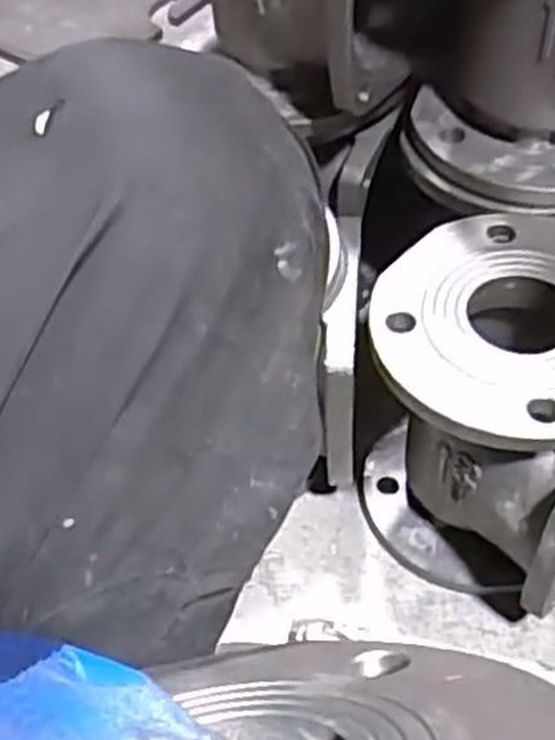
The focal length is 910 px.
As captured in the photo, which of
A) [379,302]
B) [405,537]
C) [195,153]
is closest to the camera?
[195,153]

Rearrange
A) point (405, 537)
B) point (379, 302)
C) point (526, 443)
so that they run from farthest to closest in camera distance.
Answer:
1. point (405, 537)
2. point (379, 302)
3. point (526, 443)

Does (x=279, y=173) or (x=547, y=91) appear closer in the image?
(x=279, y=173)

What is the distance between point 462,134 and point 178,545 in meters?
0.436

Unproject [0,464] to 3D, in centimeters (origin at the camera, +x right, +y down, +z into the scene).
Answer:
(-7.7, 2.7, 25.2)

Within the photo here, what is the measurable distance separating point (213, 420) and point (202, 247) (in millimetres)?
50

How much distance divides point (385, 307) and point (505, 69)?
0.581ft

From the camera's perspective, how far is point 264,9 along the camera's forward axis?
24.07 inches

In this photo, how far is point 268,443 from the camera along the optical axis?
0.893 feet

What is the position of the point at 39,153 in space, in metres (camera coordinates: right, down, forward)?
(-0.063, -0.056, 0.251)

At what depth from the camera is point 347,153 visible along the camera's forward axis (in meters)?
0.694

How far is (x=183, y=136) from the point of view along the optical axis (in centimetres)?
25.1

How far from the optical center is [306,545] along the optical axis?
2.274ft

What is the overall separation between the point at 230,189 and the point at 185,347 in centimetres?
4.5

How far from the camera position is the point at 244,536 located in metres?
0.274

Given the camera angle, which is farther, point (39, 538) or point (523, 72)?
point (523, 72)

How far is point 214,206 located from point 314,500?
48.0 centimetres

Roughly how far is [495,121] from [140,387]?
43.6 cm

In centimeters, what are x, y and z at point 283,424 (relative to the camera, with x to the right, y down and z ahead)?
(0.2, 1.7, 27.2)

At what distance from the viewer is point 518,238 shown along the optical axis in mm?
589

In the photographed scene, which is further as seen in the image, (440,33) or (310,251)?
(440,33)

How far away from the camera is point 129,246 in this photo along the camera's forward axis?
9.76 inches

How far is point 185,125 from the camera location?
0.826 feet
